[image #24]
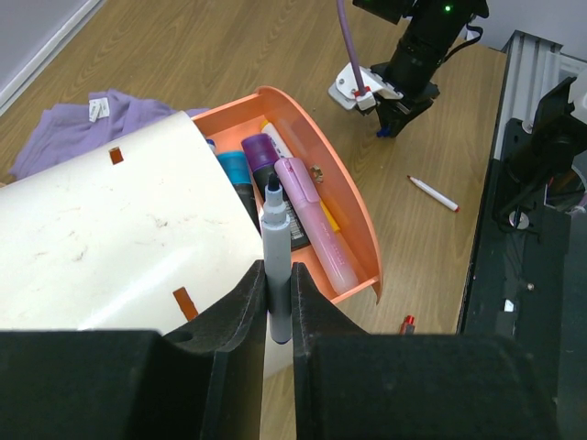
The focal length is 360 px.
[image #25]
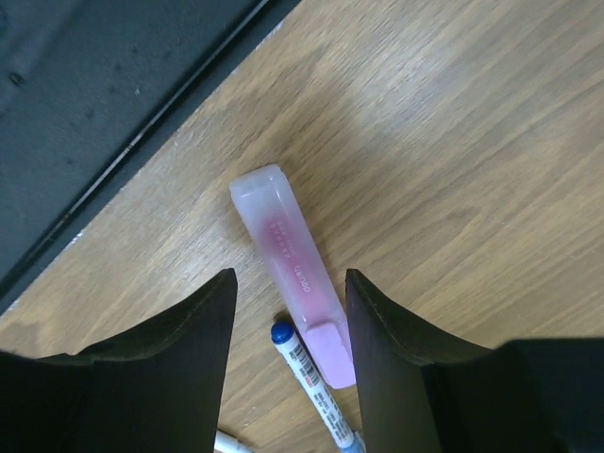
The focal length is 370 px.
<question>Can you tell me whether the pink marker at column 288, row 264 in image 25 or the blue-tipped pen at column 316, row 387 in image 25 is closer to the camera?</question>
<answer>The pink marker.</answer>
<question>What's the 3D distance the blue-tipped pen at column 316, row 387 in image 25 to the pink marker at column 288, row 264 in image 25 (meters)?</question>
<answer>0.079 m.</answer>
